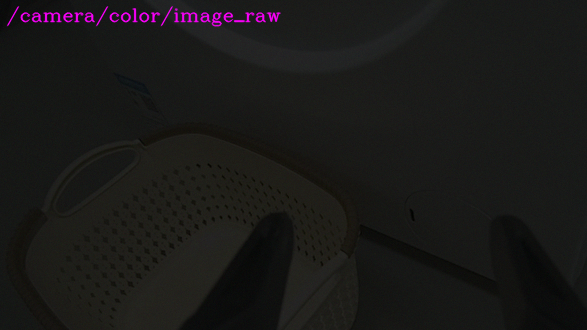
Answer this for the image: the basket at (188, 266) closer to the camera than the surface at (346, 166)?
no

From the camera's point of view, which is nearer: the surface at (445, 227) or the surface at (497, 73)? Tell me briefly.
The surface at (497, 73), I think.

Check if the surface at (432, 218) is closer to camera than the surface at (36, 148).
yes

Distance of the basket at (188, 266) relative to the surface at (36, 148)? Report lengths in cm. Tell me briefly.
~39.2 centimeters

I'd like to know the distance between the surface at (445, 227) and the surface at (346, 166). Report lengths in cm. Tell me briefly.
approx 11.4 centimeters

